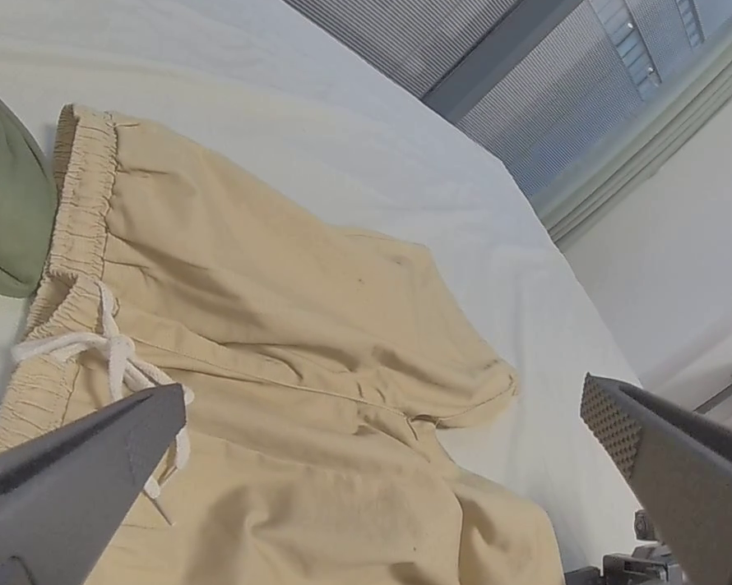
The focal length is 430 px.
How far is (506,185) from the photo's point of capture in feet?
4.42

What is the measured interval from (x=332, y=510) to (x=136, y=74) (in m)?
0.40

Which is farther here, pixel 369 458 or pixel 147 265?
pixel 369 458

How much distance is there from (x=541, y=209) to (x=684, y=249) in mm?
768

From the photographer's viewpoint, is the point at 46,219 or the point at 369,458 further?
the point at 369,458

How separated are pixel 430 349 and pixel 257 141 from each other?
0.29m

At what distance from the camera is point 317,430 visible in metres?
0.28

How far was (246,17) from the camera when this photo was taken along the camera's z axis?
2.041ft

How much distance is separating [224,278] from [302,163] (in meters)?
0.28

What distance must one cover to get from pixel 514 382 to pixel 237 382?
345 mm

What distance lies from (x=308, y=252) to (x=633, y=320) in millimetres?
2077

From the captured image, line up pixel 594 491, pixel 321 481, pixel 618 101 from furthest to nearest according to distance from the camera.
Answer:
pixel 618 101 > pixel 594 491 > pixel 321 481

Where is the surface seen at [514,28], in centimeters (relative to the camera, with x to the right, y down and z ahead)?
(50.4, -85.4, 118.1)

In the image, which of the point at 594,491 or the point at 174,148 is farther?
the point at 594,491

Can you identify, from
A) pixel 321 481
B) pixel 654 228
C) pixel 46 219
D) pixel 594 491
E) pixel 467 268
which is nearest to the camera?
pixel 46 219

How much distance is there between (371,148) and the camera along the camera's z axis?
0.67 metres

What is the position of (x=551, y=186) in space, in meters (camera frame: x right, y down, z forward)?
(0.818, -0.435, 1.738)

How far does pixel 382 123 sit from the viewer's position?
0.80 m

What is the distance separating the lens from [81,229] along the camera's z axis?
207 millimetres

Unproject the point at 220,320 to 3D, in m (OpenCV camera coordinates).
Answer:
(-0.086, 0.019, 0.252)

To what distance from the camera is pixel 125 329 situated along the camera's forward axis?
21.6 centimetres

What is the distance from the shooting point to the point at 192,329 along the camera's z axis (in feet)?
0.81

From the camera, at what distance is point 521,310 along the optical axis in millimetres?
731
